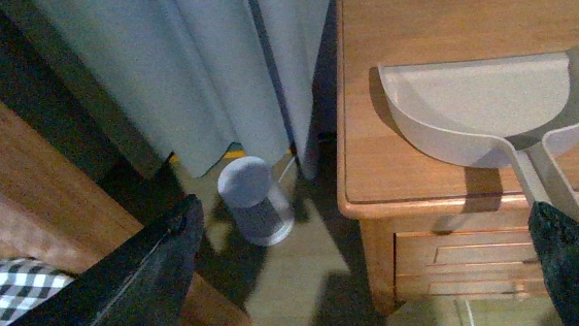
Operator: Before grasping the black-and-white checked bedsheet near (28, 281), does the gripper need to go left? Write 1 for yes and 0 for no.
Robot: 1
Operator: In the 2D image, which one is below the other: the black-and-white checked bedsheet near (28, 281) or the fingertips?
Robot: In the 2D image, the black-and-white checked bedsheet near (28, 281) is below the fingertips.
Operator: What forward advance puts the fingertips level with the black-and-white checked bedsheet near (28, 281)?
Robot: In the pointing direction, the distance still to close between the jaws and the black-and-white checked bedsheet near (28, 281) is 7.4 inches.
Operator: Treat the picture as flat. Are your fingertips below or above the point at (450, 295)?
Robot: The fingertips appear above the point at (450, 295) in the picture.
